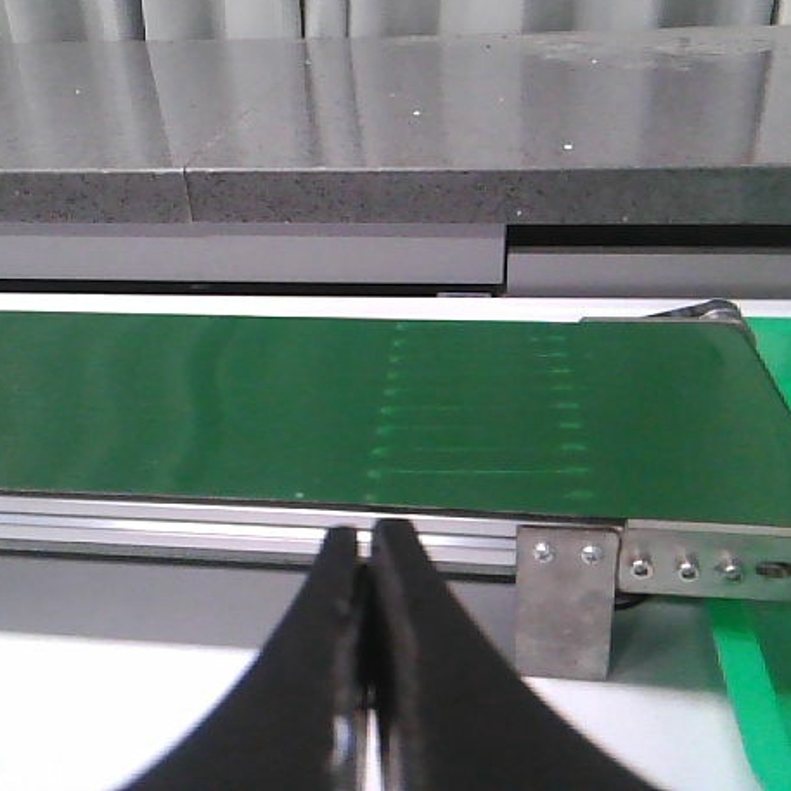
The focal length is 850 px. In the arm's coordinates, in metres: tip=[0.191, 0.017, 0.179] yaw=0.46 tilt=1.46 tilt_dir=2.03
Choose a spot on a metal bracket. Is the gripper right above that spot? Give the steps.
Metal bracket: pixel (575, 598)
Spot straight below the gripper: below the picture
Offset right in the picture: about 0.064 m
Offset up in the picture: about 0.141 m
Picture right, in the arm's axes = (cos(yaw), sin(yaw)) = (cos(0.46), sin(0.46)) = (0.896, 0.444)
Picture up, in the arm's axes = (-sin(yaw), cos(yaw)) = (-0.444, 0.896)
Move = offset right * picture right + offset up * picture up = 0.064 * (0.896, 0.444) + 0.141 * (-0.444, 0.896) = (-0.005, 0.155) m
New position = tip + move = (0.191, 0.017) + (-0.005, 0.155) = (0.186, 0.172) m
Length of the move = sqrt((-0.005)^2 + 0.155^2) = 0.155 m
Lined up (within 0.02 m)? 0.155 >= 0.02, so no
